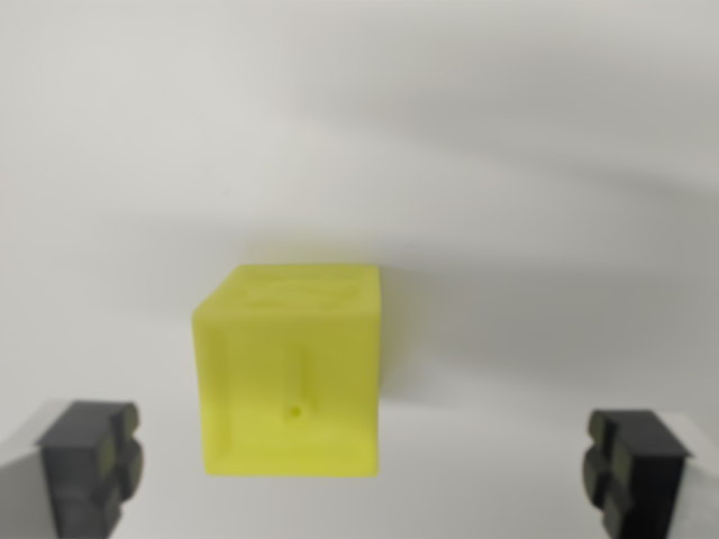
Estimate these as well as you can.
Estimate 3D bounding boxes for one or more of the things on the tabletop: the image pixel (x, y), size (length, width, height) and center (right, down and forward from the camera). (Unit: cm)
1. yellow cube: [287, 355]; [5.5, 5.4, 5.1]; [-2.1, 3.1, 19.5] cm

